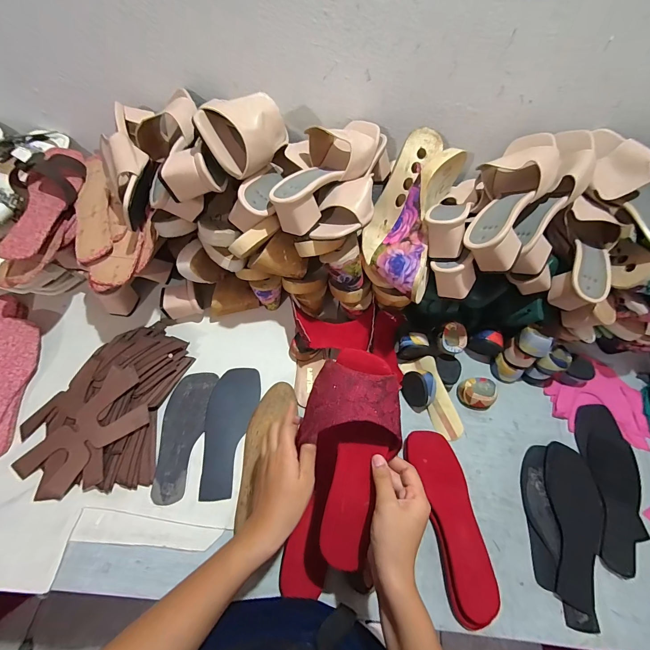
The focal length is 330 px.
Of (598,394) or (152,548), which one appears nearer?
(152,548)

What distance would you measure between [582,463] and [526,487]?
11.6 centimetres

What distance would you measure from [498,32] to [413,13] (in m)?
0.118

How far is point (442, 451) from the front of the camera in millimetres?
532

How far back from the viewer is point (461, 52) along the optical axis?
0.467 m

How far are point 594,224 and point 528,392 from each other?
306 millimetres

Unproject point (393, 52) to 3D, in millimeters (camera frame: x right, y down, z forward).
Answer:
(100, -395, 475)

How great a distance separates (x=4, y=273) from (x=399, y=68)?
694 mm

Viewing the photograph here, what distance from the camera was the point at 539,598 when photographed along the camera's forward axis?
0.460 meters

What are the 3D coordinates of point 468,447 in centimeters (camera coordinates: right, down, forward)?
(24.4, 20.8, 55.7)

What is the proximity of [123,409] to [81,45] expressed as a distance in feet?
1.976

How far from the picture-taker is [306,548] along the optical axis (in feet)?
1.448

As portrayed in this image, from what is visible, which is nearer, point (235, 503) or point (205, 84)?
point (235, 503)

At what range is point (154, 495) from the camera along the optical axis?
482 millimetres

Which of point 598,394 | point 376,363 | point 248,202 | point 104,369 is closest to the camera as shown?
point 376,363

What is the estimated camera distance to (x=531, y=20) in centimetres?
43.0

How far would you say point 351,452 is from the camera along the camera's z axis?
0.375 metres

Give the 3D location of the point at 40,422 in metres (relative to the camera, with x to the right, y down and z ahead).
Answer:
(-0.452, 0.155, 0.521)

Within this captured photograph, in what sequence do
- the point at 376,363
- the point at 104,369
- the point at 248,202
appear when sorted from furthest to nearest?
the point at 104,369
the point at 248,202
the point at 376,363

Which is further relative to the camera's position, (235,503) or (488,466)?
(488,466)

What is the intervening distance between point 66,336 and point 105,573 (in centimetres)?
39.9

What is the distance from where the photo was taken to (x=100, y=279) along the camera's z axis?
483mm

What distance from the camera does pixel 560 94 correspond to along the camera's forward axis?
49.5 cm
